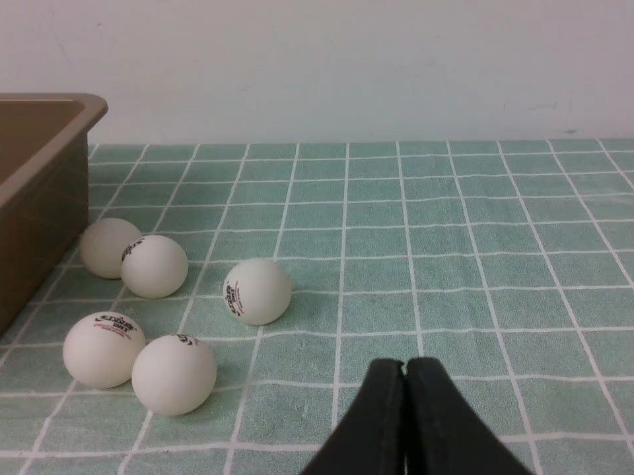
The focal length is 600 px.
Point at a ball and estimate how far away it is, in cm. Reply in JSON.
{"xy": [104, 342], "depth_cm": 30.8}
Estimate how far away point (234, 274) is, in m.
0.355
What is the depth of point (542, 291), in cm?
39.3
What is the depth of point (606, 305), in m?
0.382
